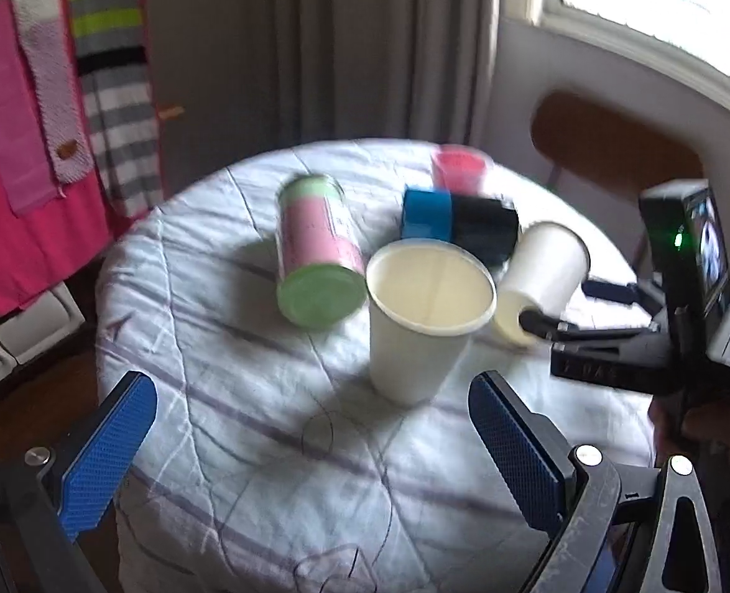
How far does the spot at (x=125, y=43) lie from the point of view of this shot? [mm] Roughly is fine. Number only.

664

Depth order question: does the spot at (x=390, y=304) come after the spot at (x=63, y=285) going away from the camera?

No.

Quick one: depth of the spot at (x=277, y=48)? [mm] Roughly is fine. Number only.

1046

